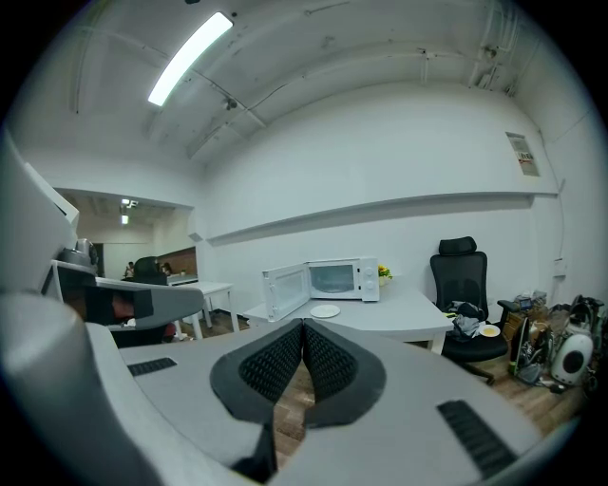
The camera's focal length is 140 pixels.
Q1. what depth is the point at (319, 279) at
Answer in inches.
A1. approx. 46 inches

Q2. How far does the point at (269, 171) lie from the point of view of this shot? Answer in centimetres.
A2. approx. 178 centimetres

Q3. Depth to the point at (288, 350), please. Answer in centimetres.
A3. approx. 8 centimetres

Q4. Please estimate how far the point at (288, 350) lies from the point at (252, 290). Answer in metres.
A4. approx. 2.25 metres

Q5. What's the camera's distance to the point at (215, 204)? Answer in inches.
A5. approx. 91 inches

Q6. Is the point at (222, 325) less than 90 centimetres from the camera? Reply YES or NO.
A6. NO

